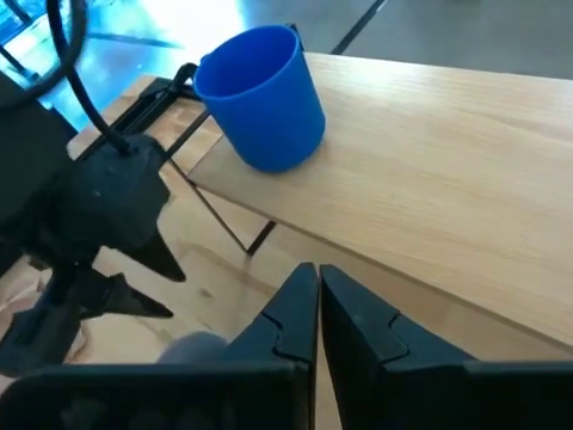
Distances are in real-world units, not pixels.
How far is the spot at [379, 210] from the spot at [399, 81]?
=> 0.142 m
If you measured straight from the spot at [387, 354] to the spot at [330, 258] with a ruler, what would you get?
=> 0.388 m
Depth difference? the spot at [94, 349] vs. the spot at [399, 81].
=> 0.132 m
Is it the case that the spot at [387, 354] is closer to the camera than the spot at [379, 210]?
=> yes
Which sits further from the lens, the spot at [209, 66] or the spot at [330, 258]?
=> the spot at [330, 258]
